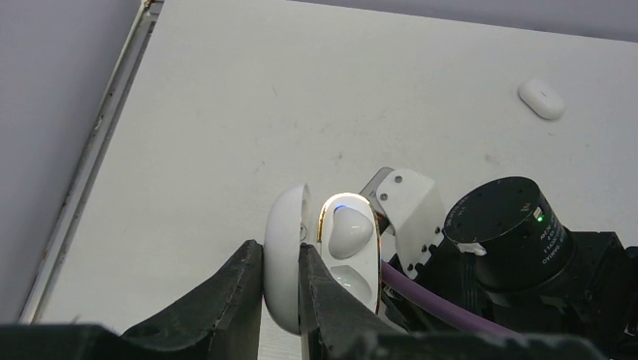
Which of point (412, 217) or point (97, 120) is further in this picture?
point (97, 120)

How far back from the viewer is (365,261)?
15.0cm

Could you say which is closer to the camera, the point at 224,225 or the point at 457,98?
the point at 224,225

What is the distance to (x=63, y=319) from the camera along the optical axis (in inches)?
15.89

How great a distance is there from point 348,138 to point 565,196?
27.8 centimetres

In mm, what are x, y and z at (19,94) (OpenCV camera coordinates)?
(-309, -89, 418)

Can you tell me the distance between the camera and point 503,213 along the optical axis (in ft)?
0.76

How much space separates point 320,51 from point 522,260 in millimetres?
474

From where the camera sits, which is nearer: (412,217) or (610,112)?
(412,217)

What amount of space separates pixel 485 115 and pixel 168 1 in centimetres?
50.2

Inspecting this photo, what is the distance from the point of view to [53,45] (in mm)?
470

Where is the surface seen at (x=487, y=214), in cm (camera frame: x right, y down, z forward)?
(9.3, 1.9, 23.7)

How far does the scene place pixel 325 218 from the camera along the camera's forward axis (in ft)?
0.50

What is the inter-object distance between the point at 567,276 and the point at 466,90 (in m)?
0.43

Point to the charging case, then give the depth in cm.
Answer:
(353,249), 14.8 cm

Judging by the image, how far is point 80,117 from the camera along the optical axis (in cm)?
53.3

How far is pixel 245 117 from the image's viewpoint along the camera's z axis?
0.55 m

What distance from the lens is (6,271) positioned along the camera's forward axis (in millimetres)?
408
